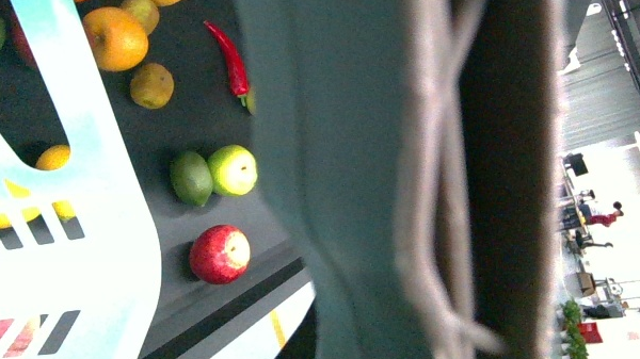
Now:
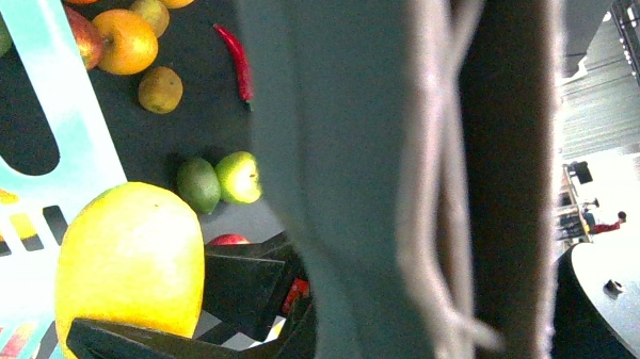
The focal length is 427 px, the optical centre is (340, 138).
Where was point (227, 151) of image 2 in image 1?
[219, 145]
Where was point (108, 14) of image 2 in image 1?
[99, 12]
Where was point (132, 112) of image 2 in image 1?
[125, 107]
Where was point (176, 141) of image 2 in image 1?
[168, 135]
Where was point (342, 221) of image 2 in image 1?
on the gripper
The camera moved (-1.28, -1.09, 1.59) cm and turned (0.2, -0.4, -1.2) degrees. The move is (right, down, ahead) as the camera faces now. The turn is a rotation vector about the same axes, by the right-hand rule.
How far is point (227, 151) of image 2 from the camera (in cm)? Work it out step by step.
In image 1: (219, 145)
Lens distortion: small
Corrected for the turn = (219, 145) rotated by (-0.2, 0.4, 1.2) degrees = (222, 144)
Disparity in y = 144 - 151 = -7 px, too small to triangulate
Depth by eye ≈ 70.7 cm
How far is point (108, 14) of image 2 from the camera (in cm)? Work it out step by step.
In image 1: (99, 12)
Lens distortion: small
Corrected for the turn = (99, 12) rotated by (-0.2, 0.4, 1.2) degrees = (106, 9)
Disparity in y = 9 - 14 = -5 px, too small to triangulate
Depth by eye ≈ 52.5 cm
